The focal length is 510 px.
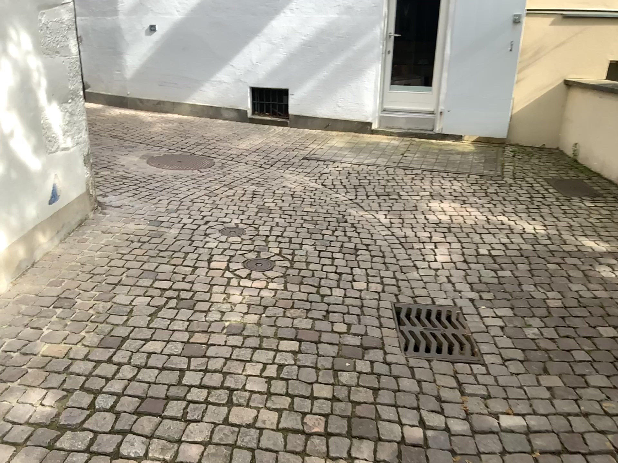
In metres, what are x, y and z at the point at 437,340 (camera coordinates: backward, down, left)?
(-2.65, 0.56, -0.69)

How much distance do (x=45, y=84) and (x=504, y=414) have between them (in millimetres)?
3125

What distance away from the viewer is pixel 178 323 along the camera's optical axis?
2.64m

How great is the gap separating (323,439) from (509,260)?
2.18m

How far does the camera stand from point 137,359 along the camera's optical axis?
2.33m

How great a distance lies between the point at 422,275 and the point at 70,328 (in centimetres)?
210

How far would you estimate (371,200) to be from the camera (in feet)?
15.5

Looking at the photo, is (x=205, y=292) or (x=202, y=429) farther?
(x=205, y=292)

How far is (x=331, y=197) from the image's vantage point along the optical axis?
4.75 meters

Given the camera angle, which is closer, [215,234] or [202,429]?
[202,429]

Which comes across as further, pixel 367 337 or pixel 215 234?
pixel 215 234

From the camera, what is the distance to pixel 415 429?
202 centimetres

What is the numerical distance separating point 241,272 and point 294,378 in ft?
3.60

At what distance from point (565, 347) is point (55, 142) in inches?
127

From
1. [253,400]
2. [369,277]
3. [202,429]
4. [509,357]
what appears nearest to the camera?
[202,429]

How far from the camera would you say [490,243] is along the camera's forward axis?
3.82 meters

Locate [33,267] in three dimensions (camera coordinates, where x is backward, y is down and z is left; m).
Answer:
(-3.09, 0.22, 1.62)

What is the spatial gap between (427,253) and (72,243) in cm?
246

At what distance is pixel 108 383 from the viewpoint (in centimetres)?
216

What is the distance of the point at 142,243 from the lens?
11.7ft

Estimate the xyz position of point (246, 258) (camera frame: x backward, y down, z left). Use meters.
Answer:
(-3.44, 0.18, 0.38)

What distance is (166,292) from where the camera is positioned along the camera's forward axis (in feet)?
9.66

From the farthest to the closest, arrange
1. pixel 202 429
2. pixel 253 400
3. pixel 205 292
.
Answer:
pixel 205 292
pixel 253 400
pixel 202 429
